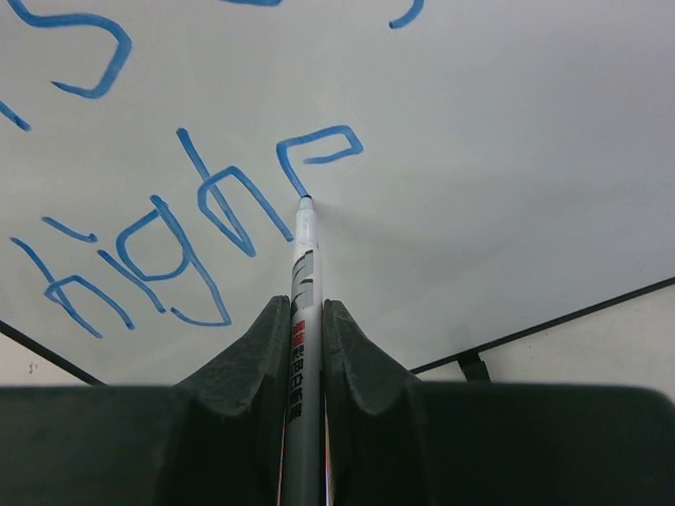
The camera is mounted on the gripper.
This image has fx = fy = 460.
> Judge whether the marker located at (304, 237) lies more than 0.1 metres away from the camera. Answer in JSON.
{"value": true}
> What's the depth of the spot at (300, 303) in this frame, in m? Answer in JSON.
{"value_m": 0.134}
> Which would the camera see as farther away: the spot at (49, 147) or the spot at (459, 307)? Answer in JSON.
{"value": "spot at (459, 307)"}
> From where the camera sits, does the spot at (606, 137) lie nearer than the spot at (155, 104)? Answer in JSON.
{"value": false}
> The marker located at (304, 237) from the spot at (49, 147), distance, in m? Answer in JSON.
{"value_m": 0.090}
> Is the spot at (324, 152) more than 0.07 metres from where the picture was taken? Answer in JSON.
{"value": true}
